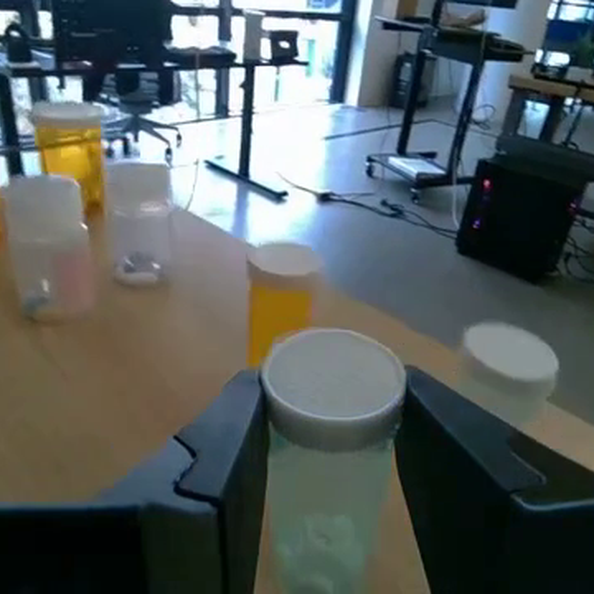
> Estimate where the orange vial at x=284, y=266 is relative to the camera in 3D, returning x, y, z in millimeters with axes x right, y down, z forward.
(0, -12, 189)
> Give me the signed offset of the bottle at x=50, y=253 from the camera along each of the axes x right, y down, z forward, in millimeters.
(-103, -21, 234)
